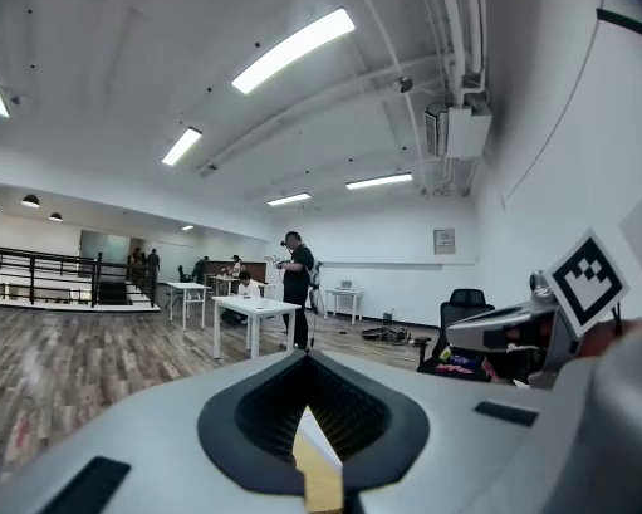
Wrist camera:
Operator: Ranking the point at (172,234) and the point at (337,174) by distance from the camera, which comes out farther? Answer in a sentence.
Robot: It would be the point at (172,234).
Operator: Depth of the point at (140,176) from the viewer? Tell me briefly.
Robot: 2.74 m or so.
Operator: How far off is the point at (172,234) from the point at (375,355)? Tell me briefly.
Robot: Straight line: 6.49 m.
Operator: How far is the point at (148,306) from me, looking through this camera? Tell me briefly.
Robot: About 3.11 m.
Operator: Is the point at (387,186) less than 10 m from the camera?
Robot: Yes
